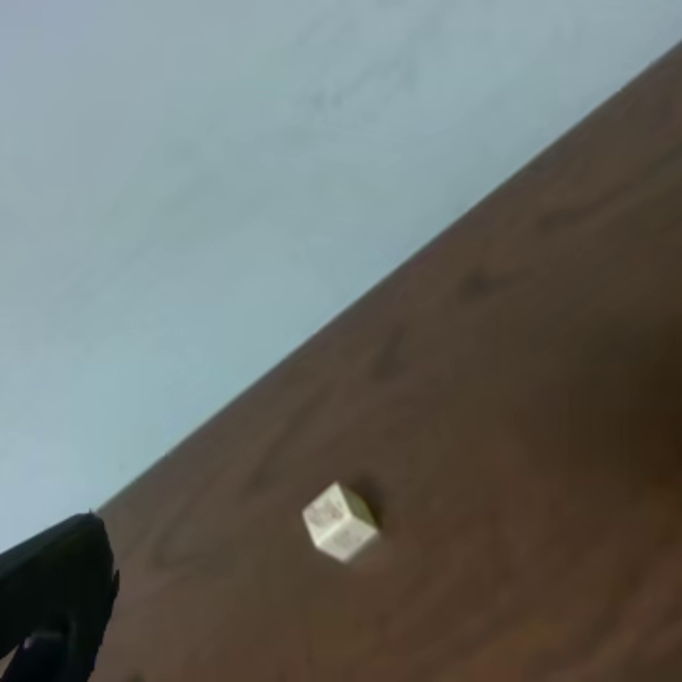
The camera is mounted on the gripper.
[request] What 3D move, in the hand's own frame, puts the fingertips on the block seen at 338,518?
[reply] The hand-frame displacement from the fingertips to the block seen at 338,518 is 3.9 cm to the left, 17.8 cm down and 21.7 cm forward.
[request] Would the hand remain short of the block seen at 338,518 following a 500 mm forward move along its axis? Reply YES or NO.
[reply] NO
